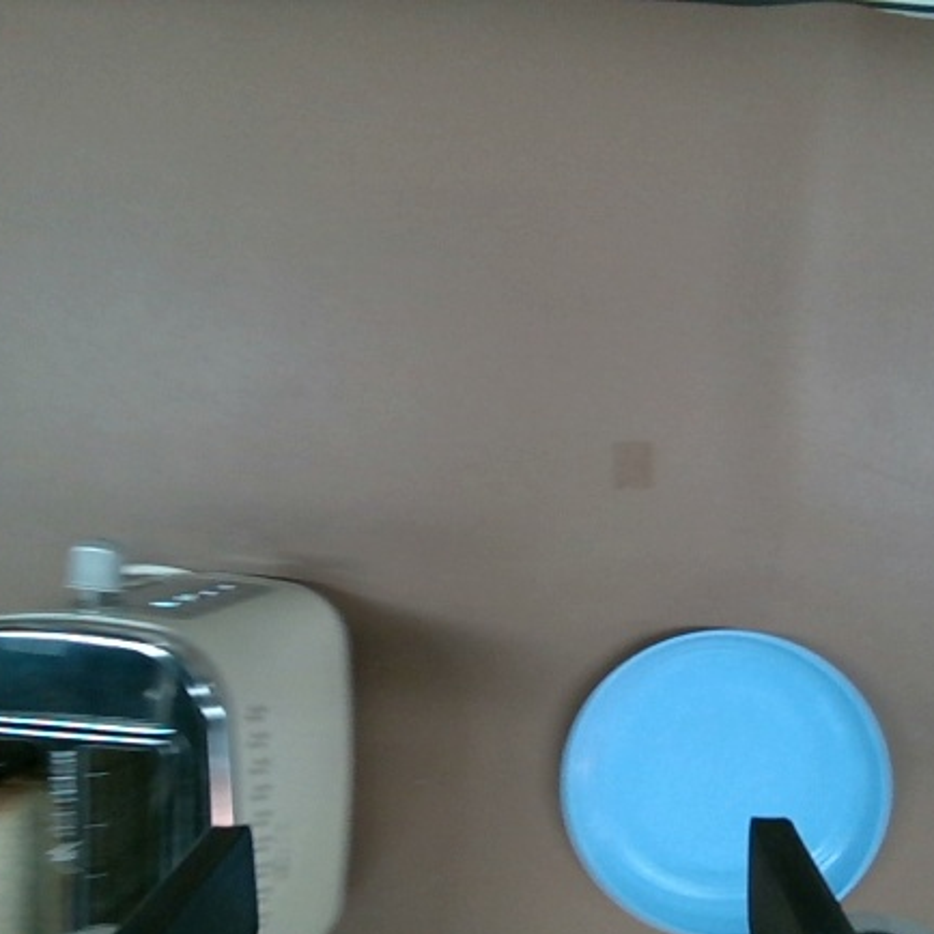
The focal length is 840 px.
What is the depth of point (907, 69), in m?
0.495
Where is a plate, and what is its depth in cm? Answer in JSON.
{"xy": [717, 730], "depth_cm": 52.4}
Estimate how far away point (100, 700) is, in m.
0.370
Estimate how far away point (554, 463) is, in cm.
52.9
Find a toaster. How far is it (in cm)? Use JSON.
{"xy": [138, 715], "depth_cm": 36.9}
